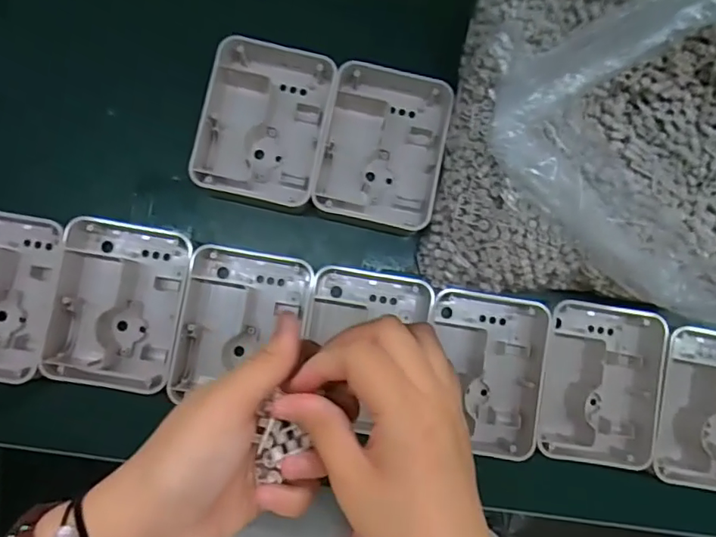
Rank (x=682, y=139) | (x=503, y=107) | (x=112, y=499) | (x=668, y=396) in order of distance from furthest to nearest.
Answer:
(x=668, y=396), (x=682, y=139), (x=503, y=107), (x=112, y=499)

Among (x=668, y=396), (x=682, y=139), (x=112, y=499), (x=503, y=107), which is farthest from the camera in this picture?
(x=668, y=396)

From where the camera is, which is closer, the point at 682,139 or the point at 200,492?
the point at 200,492

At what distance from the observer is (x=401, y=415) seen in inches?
8.16

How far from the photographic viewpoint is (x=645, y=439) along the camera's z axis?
44.0cm

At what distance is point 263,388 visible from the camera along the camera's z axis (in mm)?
229

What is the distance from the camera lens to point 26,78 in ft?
1.516

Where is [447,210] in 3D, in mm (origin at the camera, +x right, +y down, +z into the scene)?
(73, -47, 431)

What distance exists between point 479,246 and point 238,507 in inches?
10.48

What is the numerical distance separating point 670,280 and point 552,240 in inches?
3.56

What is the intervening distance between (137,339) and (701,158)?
0.484 m

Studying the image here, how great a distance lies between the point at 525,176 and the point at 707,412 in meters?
0.267

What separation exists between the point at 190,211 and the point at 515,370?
31.5 cm

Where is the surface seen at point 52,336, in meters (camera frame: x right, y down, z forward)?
(-0.240, 0.054, 0.418)

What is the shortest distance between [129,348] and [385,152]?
271 mm

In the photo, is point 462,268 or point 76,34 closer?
point 462,268

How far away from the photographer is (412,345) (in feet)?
0.777

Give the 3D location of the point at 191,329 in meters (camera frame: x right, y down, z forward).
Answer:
(-0.135, 0.049, 0.431)

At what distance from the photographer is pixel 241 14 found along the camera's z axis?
60.7 centimetres

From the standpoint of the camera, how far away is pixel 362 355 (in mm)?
221

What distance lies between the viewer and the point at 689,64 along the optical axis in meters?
0.410

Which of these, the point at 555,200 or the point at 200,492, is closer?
the point at 200,492

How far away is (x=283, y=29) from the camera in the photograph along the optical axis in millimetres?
636
